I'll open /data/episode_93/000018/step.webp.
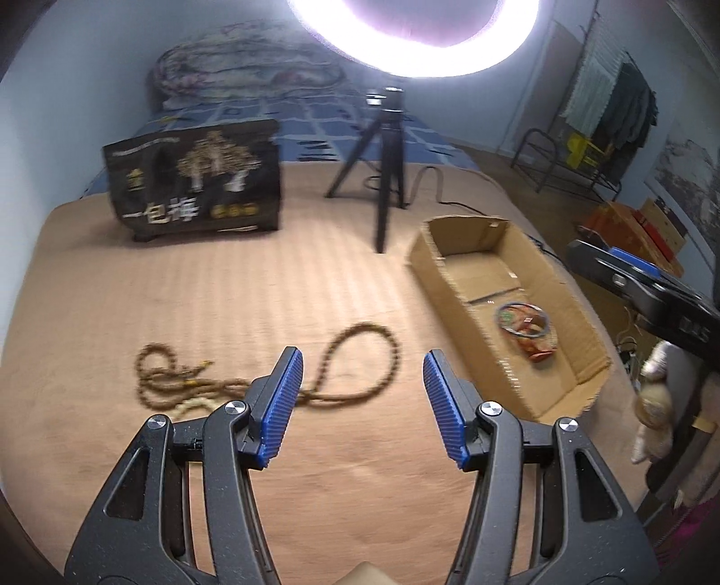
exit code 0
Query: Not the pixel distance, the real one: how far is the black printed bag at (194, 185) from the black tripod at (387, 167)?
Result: 9.1 inches
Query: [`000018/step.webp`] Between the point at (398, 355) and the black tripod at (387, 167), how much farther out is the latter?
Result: 2.0 inches
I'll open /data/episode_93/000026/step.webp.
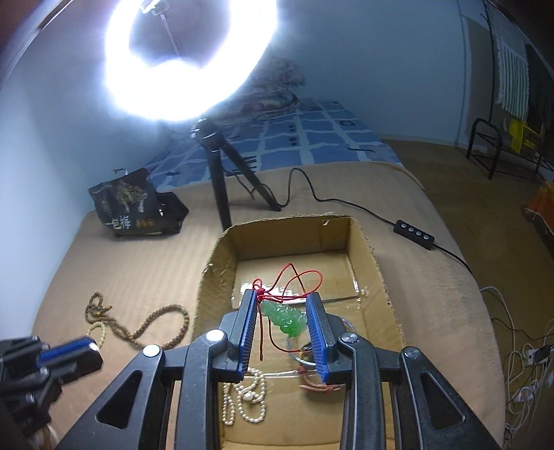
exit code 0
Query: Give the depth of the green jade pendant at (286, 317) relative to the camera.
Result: 4.6 inches
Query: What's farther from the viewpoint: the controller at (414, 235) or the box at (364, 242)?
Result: the controller
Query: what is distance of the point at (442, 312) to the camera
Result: 7.8 inches
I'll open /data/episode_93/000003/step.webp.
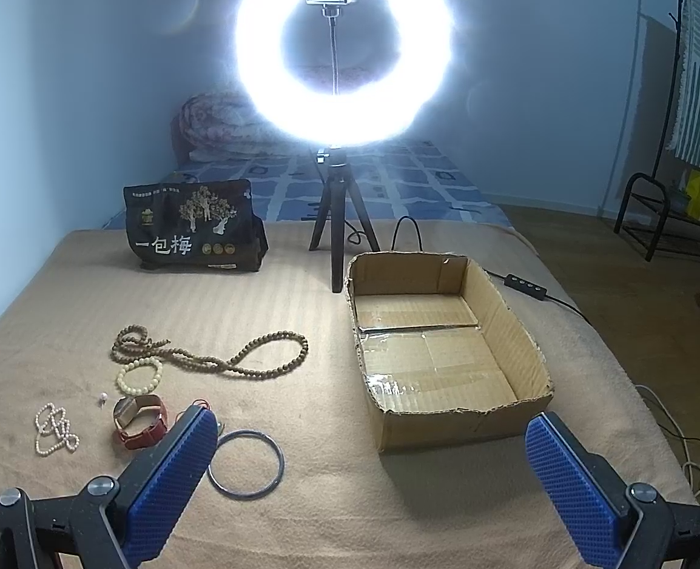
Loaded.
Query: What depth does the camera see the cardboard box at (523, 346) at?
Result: 14.1 inches
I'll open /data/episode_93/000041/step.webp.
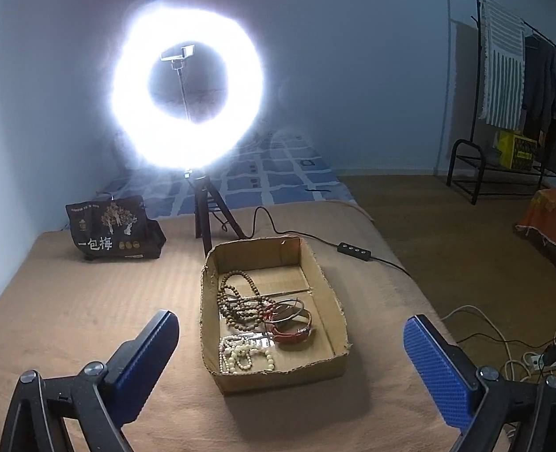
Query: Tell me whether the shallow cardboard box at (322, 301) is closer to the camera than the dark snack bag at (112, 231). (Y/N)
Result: Y
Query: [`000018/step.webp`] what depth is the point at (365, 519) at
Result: 6.2 inches
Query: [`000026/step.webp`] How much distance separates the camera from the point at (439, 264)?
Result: 9.6 inches
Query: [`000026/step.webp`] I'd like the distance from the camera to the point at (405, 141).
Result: 53.2 inches
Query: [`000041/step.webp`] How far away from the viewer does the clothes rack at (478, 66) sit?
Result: 44.9 inches
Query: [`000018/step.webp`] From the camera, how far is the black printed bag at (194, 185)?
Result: 10.4 inches
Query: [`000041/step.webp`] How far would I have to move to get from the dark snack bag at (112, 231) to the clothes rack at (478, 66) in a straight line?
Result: 79.6 inches
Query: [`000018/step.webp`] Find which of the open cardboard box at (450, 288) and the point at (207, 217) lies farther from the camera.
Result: the point at (207, 217)
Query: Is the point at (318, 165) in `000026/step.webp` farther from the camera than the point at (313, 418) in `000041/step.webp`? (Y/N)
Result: Y
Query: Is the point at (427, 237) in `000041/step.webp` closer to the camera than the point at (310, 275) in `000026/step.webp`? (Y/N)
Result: N
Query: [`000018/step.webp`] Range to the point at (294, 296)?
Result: 11.2 inches
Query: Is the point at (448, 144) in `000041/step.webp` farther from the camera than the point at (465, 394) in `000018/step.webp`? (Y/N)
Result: Y
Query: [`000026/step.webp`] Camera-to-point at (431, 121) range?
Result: 46.9 inches
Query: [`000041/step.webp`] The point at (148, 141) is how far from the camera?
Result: 17.5 inches
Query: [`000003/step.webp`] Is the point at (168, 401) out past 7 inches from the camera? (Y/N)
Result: Y
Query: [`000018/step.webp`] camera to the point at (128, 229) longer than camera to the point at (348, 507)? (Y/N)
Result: Y
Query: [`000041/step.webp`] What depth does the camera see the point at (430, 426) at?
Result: 8.8 inches
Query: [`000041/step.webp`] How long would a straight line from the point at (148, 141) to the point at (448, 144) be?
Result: 86.3 inches
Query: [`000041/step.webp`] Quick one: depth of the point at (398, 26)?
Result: 53.6 inches
